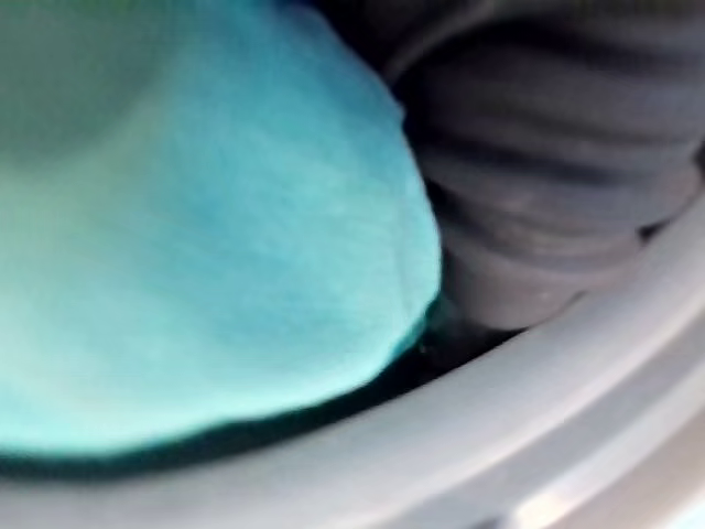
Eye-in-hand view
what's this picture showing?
A close, blurry view of a soft-looking teal item next to a dark grey ridged one, both behind a curved light grey rim.

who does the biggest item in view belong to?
Can't tell who owns it from a photo.

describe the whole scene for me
A blurry close-up with a large, smooth teal item, probably fabric, filling the left side. To its right is something dark grey with thick folds or ridges. A curved light grey rim runs across the bottom and up the right side.

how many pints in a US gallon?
There are 8 US pints in a US gallon.

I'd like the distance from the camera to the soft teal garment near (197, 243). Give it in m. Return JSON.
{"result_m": 0.047}

